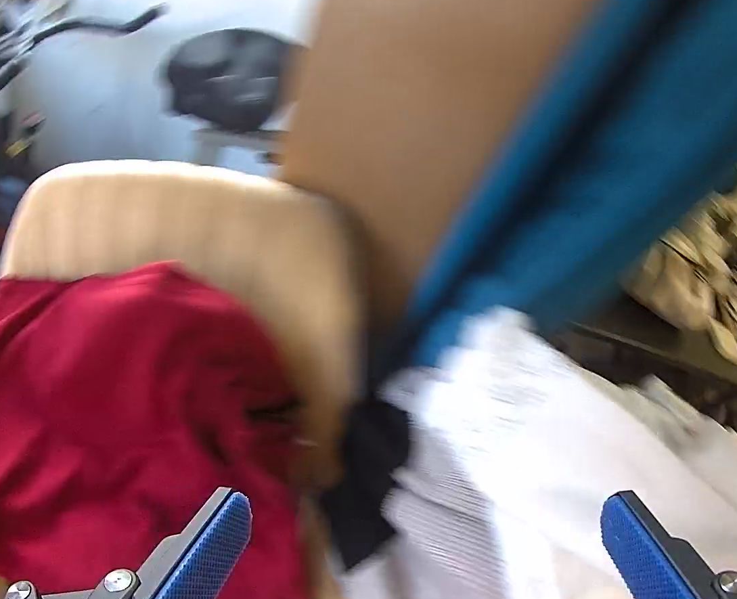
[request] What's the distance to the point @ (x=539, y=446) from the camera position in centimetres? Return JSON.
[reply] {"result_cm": 25.9}
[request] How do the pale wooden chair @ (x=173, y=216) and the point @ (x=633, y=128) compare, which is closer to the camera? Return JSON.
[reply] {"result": "point @ (x=633, y=128)"}
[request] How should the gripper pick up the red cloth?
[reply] Pinch a raised fold of the fabric and lift it slowly so it doesn't snag on what is underneath.
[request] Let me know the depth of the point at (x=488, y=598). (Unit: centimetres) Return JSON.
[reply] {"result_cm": 25.9}
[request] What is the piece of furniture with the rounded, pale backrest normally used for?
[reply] It is normally used for sitting on.
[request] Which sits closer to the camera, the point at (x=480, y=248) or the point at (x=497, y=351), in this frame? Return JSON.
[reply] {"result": "point at (x=497, y=351)"}
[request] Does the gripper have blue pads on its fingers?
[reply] Yes, both fingers do.
